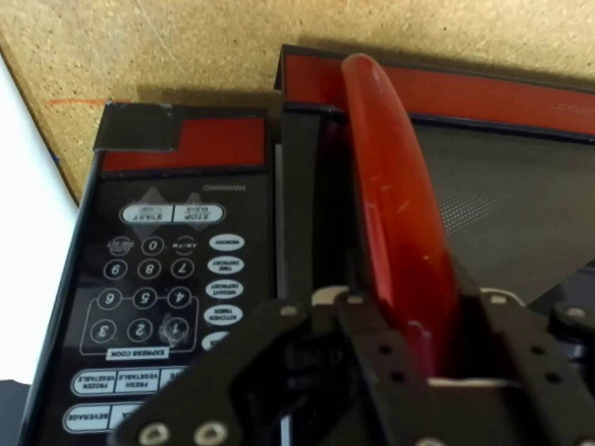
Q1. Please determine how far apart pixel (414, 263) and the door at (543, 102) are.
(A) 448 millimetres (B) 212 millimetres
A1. B

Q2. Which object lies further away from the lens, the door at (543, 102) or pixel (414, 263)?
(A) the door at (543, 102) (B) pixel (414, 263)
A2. A

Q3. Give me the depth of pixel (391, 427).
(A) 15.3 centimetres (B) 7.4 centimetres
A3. B

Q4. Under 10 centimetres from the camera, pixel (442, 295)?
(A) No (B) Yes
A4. A

